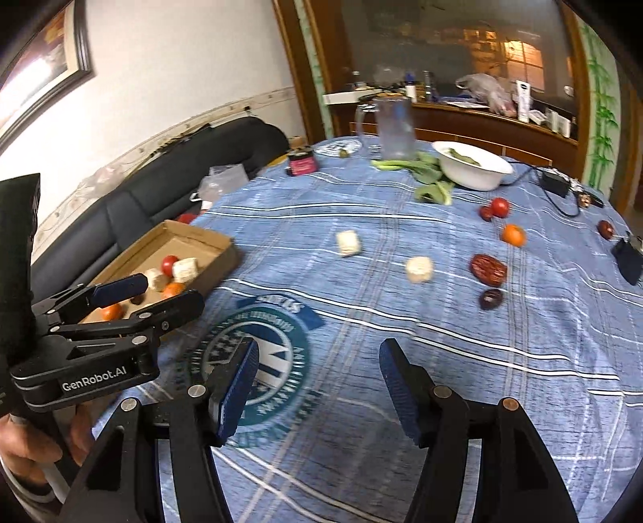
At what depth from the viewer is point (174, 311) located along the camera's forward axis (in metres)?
0.124

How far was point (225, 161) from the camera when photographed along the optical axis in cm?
108.6

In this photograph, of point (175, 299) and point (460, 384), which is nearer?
point (175, 299)

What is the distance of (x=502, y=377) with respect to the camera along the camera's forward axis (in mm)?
142

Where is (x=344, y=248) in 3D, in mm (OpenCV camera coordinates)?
(29, -31, 265)

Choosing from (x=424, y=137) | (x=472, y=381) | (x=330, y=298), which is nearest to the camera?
(x=472, y=381)

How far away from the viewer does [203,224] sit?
415 mm

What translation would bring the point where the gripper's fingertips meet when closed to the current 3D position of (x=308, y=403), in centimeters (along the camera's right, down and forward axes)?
(-0.8, 5.8, 3.9)

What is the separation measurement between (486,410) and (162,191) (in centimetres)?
123.9

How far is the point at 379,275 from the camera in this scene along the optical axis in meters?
0.248

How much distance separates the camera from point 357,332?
0.677ft

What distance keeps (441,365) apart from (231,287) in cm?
23.4

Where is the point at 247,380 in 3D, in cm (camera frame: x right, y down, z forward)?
(-2.9, 4.3, 9.4)

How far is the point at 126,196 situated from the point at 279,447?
1.182m

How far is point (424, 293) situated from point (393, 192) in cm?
21.3

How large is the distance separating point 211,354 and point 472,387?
0.749 ft

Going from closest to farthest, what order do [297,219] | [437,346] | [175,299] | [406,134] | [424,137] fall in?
[175,299], [437,346], [297,219], [406,134], [424,137]

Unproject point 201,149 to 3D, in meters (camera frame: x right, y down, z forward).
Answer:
(-0.579, -0.635, 1.012)

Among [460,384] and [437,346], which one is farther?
[437,346]

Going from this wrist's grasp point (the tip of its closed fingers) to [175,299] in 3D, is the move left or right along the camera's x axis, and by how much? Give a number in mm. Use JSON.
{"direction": "left", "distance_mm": 85}

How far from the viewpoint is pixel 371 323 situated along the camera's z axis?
0.686 feet

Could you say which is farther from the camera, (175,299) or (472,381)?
(472,381)

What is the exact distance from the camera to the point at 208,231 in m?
0.308

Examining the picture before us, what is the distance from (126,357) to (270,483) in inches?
5.06

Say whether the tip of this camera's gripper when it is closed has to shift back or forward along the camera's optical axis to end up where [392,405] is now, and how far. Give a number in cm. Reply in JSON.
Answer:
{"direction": "forward", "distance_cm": 2.4}

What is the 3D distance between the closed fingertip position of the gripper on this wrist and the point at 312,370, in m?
0.070

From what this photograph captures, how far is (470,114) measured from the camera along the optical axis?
24.40 inches
